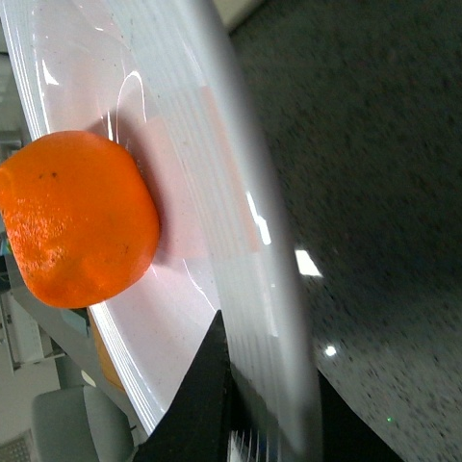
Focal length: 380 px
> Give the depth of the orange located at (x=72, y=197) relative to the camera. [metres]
0.138 metres
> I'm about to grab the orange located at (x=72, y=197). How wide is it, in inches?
2.2 inches
